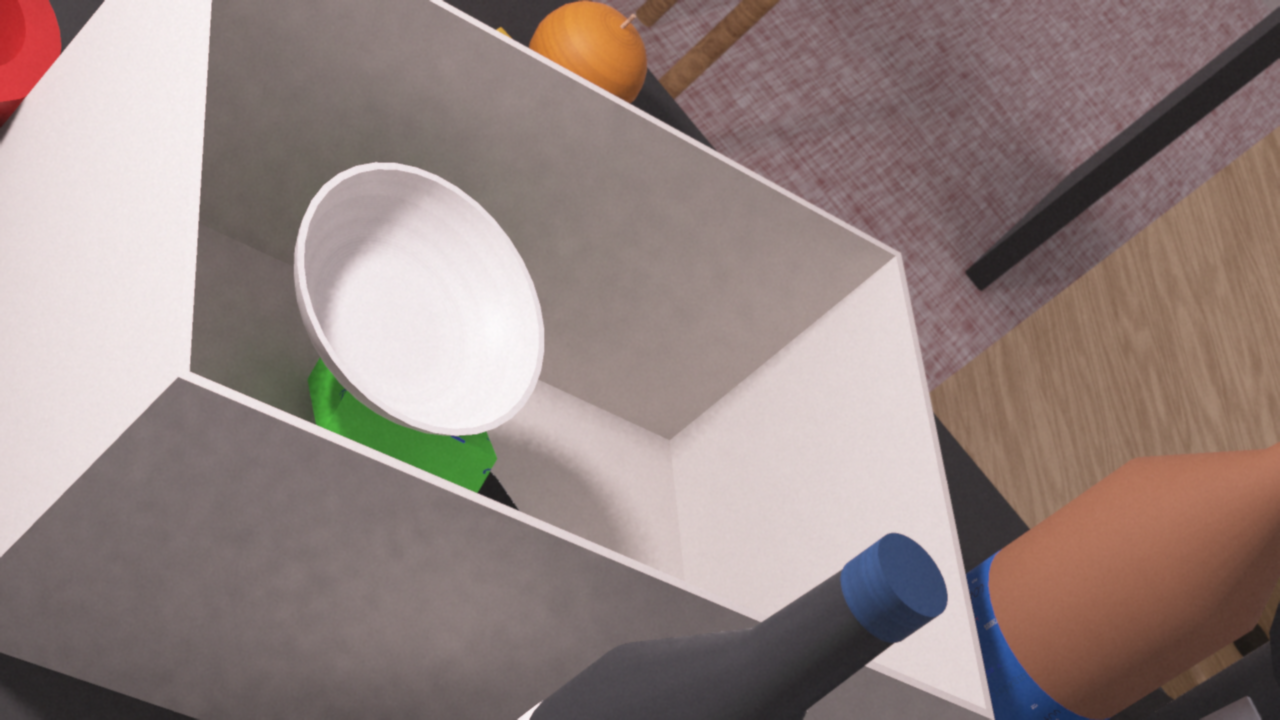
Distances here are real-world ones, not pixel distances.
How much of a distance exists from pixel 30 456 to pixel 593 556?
20.4 cm

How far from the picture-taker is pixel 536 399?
1.182 meters

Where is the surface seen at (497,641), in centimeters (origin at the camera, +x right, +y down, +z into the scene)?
(-5.4, 10.6, 91.0)

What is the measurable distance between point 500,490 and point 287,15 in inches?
9.62

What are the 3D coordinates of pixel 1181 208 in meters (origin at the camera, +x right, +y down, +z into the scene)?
(0.558, -0.156, 2.493)

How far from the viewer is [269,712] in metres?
0.935

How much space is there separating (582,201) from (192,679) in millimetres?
304

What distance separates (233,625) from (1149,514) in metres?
0.382

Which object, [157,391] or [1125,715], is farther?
[1125,715]

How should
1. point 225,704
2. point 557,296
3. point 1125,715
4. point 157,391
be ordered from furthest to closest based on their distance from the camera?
point 1125,715
point 557,296
point 225,704
point 157,391

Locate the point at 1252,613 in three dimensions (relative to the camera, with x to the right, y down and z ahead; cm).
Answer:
(25.8, 10.7, 101.8)

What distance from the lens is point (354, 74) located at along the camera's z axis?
3.383ft

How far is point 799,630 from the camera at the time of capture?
0.764 meters

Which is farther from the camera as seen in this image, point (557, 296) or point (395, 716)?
point (557, 296)

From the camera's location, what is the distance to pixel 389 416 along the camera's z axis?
3.181 feet

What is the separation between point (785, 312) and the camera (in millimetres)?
1168

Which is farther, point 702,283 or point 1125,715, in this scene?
point 1125,715

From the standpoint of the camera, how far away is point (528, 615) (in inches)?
35.37

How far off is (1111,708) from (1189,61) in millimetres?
3317

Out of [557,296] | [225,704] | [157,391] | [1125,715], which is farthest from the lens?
[1125,715]

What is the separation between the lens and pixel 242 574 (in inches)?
34.08

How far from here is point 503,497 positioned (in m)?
1.111

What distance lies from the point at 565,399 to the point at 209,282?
0.672 feet
